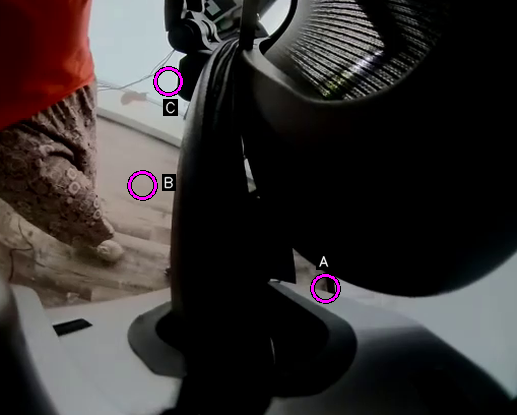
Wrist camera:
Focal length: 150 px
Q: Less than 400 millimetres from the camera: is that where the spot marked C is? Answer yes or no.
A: no
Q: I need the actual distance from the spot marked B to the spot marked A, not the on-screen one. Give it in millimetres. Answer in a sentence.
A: Measured in 3D, the distance from the spot marked B to the spot marked A is 2099 millimetres.
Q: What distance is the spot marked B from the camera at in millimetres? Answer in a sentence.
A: The spot marked B lies at roughly 900 millimetres from the camera.
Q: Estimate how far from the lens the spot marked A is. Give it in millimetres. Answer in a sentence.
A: From where the picture was taken, the spot marked A is about 1658 millimetres away.
